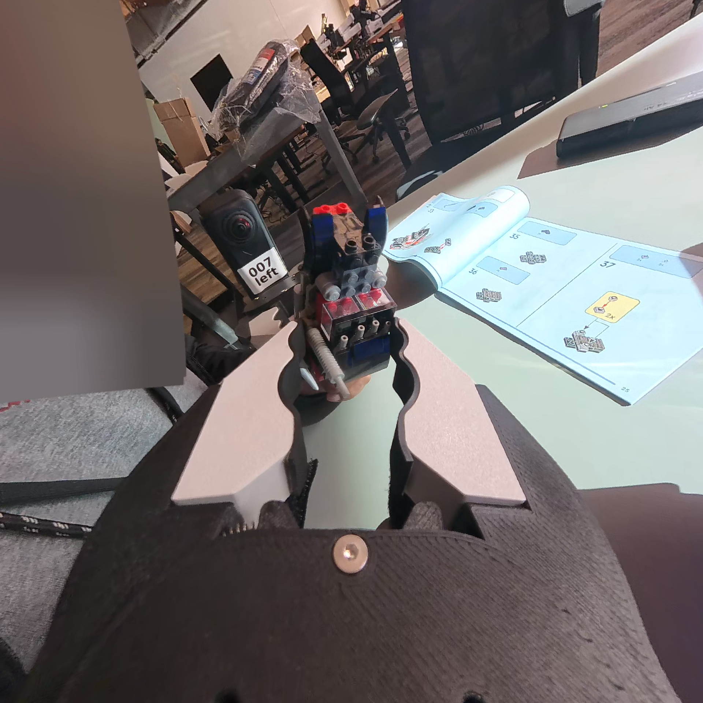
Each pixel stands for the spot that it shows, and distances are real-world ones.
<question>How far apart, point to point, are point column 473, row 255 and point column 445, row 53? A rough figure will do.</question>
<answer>About 119 centimeters</answer>
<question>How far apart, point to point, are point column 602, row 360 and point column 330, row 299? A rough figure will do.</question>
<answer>About 21 centimeters</answer>
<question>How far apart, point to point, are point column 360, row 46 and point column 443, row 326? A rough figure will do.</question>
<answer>About 418 centimeters</answer>
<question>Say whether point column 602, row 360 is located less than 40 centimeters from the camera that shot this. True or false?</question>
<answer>True</answer>
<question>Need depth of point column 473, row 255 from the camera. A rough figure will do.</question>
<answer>About 32 centimeters</answer>
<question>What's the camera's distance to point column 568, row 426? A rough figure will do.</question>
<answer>About 20 centimeters</answer>
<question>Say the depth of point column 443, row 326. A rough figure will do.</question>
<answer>About 30 centimeters</answer>
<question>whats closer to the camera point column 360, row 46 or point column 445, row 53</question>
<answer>Point column 445, row 53</answer>
